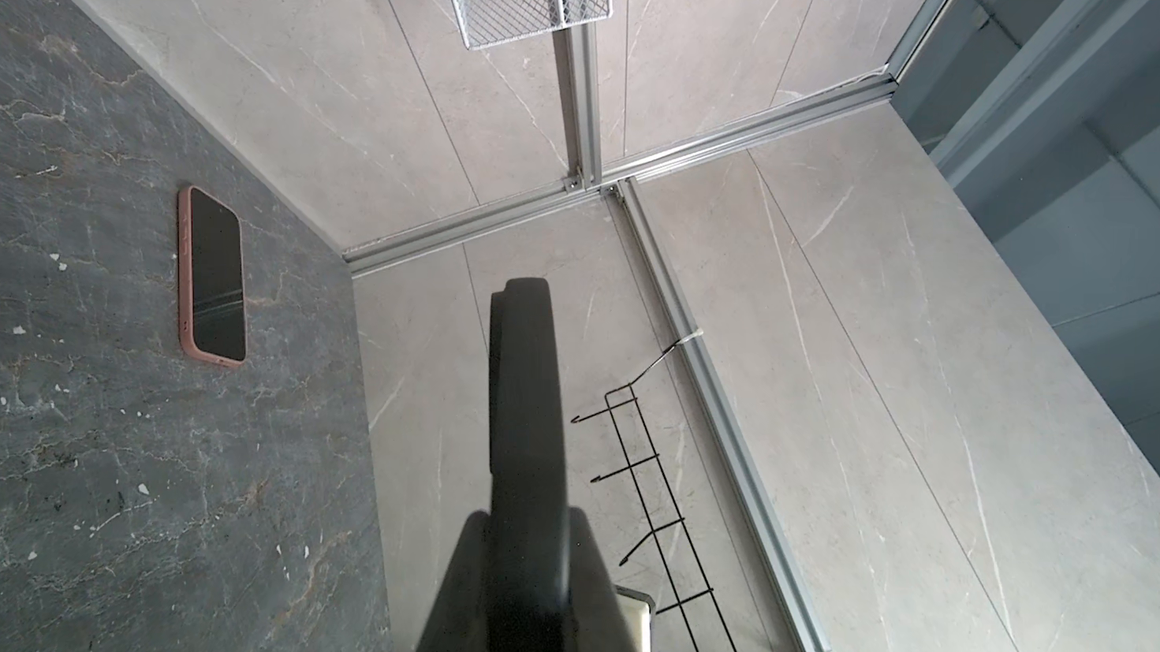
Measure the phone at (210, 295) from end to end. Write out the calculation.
True size ≈ 15.0 cm
Endpoints: (208, 195), (213, 362)
Apparent size = sqrt((213 - 208)^2 + (362 - 195)^2) = 167 px
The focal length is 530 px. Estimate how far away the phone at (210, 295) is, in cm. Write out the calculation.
Distance from the camera = focal length * true size / apparent size = 530 * 15.0 / 167 = 47.6 cm
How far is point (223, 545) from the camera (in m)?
0.41
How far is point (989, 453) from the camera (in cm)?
66.6
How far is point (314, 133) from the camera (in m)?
0.65
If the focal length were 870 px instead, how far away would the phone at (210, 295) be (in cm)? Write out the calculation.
Distance from the camera = focal length * true size / apparent size = 870 * 15.0 / 167 = 78.1 cm
